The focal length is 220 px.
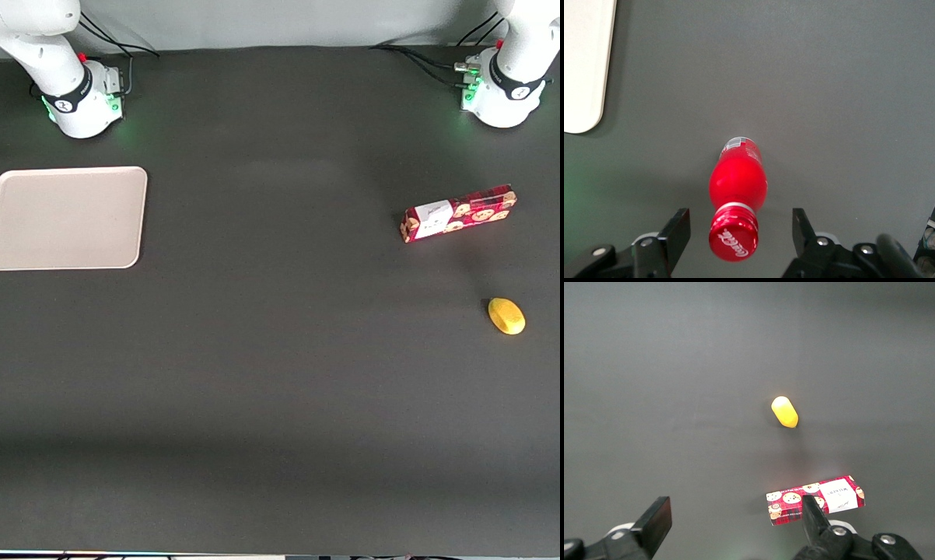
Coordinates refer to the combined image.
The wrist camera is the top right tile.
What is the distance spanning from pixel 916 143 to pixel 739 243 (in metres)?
0.324

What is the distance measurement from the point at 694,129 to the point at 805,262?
0.797 ft

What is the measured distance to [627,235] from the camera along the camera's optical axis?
31.7cm

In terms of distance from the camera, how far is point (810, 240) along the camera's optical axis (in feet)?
0.336

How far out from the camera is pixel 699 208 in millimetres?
317

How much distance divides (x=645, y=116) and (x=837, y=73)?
25.9 centimetres

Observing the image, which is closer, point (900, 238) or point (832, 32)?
point (832, 32)

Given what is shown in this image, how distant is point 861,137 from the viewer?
314 millimetres

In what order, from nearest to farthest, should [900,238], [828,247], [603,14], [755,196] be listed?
[828,247], [755,196], [603,14], [900,238]

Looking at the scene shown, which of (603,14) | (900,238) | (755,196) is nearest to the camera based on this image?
(755,196)

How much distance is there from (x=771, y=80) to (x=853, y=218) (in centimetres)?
24.1

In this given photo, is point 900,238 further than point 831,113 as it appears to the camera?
Yes

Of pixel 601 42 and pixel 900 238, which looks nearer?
pixel 601 42

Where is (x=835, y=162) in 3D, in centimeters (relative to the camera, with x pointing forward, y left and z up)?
(31.9, -11.9, -3.3)

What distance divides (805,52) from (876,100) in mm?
120

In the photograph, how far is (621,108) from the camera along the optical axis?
0.284 m

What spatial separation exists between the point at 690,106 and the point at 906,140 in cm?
30.8

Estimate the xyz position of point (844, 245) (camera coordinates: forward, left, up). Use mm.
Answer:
(346, -145, -167)

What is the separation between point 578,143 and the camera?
28.8cm

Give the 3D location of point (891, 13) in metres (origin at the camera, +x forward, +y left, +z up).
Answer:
(0.286, -0.180, 0.163)

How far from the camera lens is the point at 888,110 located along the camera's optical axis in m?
0.310

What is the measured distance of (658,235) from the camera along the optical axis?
111 mm

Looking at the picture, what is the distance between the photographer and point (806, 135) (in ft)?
1.010
